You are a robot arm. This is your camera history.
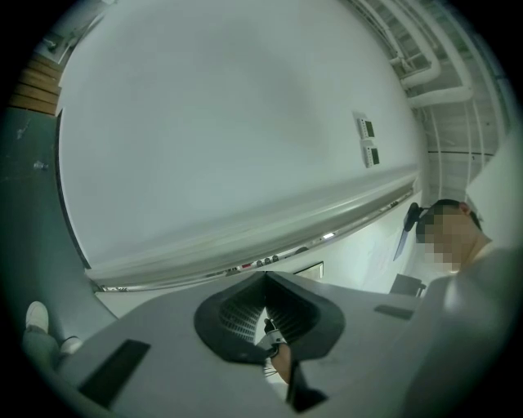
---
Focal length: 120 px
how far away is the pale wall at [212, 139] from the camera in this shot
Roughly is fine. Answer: 26 cm
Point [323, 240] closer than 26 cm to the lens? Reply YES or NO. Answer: NO
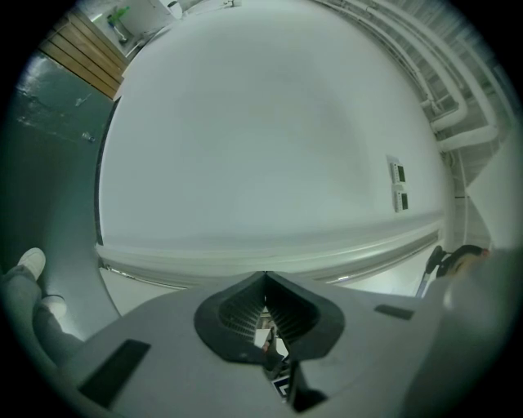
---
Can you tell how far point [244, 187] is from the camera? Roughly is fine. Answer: 33 cm
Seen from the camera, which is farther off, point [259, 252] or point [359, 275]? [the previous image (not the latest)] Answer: point [359, 275]
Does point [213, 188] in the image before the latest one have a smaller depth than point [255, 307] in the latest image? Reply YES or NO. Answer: NO
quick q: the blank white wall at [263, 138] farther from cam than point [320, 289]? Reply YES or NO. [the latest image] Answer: YES
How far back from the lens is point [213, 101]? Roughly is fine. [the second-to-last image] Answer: 23 cm
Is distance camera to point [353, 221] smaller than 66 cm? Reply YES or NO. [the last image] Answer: YES
